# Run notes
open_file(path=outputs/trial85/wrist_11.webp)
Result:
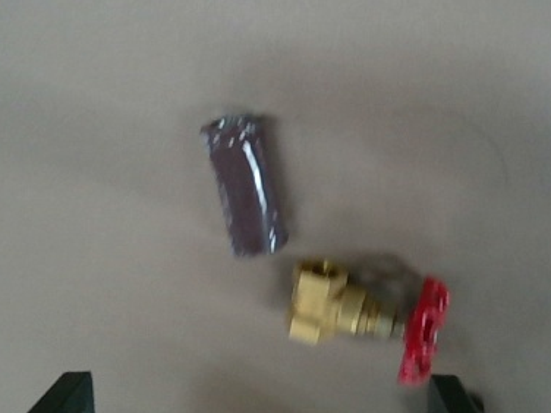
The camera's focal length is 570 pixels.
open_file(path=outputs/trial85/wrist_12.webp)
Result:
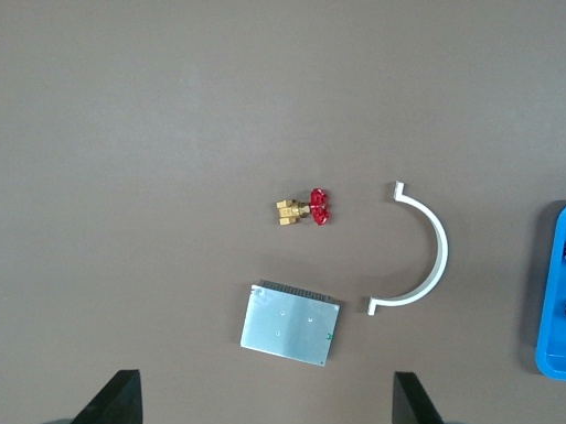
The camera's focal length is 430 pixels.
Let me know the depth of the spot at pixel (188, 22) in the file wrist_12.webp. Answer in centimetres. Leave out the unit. 62.3
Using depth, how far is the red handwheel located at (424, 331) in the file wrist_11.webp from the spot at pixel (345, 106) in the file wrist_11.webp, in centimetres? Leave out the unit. 10.8
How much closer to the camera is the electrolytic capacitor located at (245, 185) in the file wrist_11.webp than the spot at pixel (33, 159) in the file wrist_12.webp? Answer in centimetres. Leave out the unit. 41.4
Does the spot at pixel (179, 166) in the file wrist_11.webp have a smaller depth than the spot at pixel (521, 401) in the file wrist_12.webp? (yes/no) Yes
